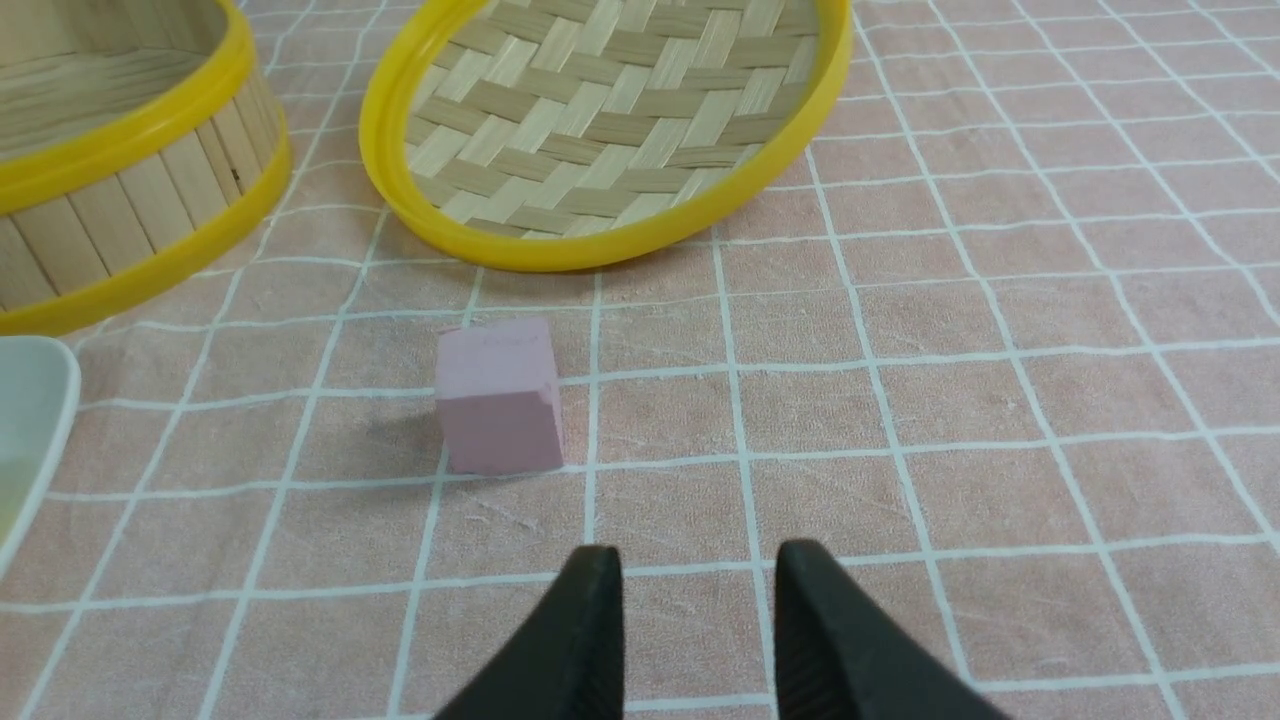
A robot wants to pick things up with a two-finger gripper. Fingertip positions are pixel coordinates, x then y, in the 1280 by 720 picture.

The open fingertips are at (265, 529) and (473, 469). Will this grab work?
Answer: No

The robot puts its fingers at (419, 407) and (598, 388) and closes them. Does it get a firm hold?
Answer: Yes

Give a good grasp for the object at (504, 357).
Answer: [[420, 425], [596, 408]]

